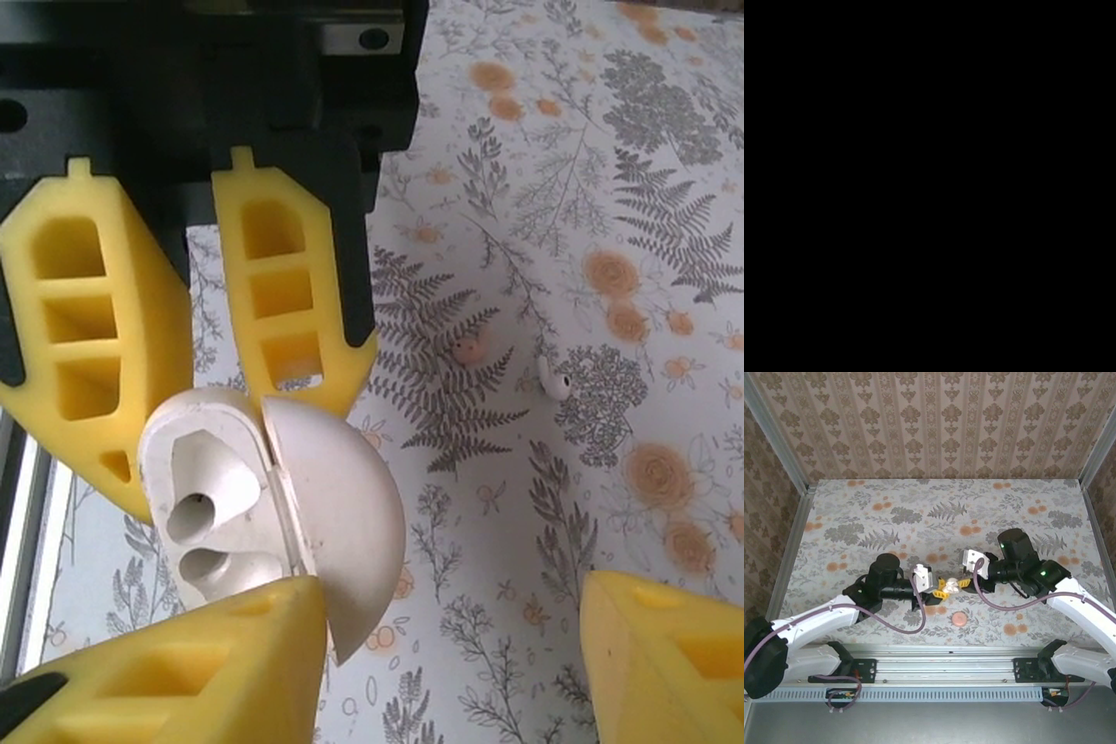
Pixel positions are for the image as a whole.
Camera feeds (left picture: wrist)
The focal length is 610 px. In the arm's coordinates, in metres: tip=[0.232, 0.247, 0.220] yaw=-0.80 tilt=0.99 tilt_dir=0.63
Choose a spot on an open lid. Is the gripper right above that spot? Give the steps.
Open lid: pixel (343, 527)
Going straight down, the gripper lands at: (356, 688)
Gap right in the picture ≈ -0.019 m
Gap up in the picture ≈ 0.011 m
Picture right, in the arm's axes = (cos(yaw), sin(yaw)) = (cos(-0.80), sin(-0.80)) = (0.697, -0.717)
Picture up, in the arm's axes = (-sin(yaw), cos(yaw)) = (0.717, 0.697)
Move = gap right × picture right + gap up × picture up = -0.019 × (0.697, -0.717) + 0.011 × (0.717, 0.697) = (-0.005, 0.021) m
Target = tip + move = (0.232, 0.247) + (-0.005, 0.021) = (0.227, 0.268) m
Length of the move = √((-0.005)² + 0.021²) = 0.022 m
Lined up (within 0.02 m)? 0.022 ≥ 0.02, so no
